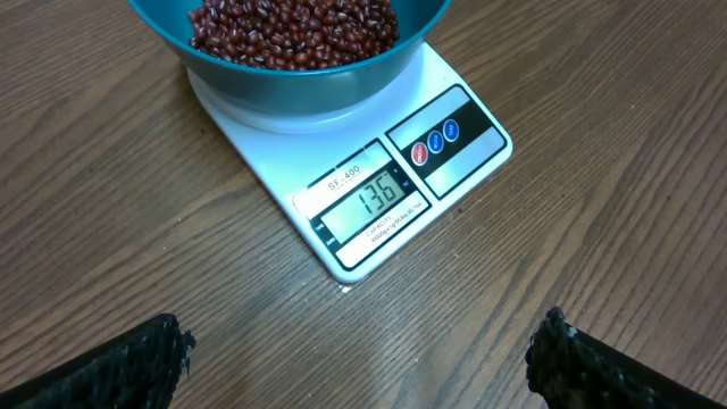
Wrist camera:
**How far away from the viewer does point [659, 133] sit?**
0.284 metres

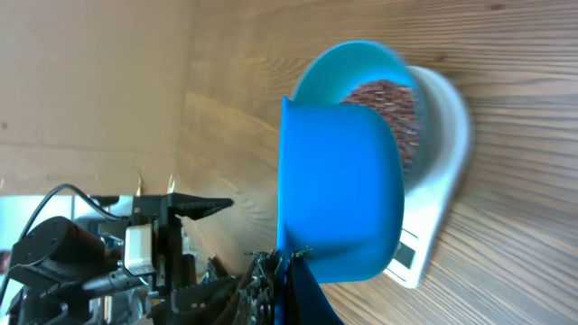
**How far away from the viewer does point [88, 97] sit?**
0.825 metres

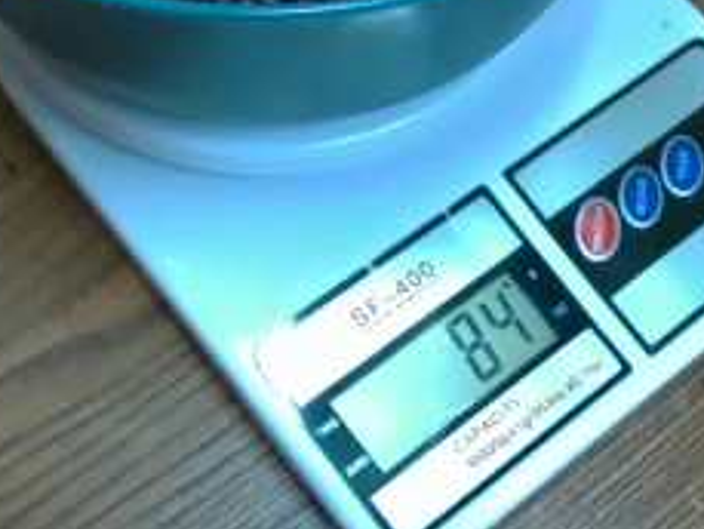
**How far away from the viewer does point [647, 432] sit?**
0.233 metres

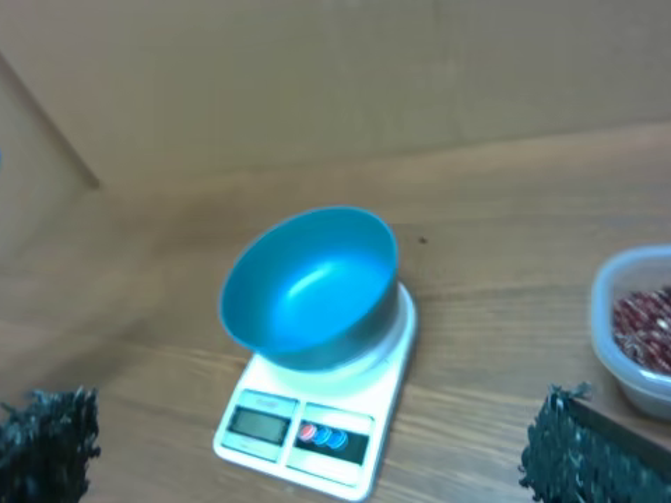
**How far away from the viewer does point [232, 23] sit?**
0.619 metres

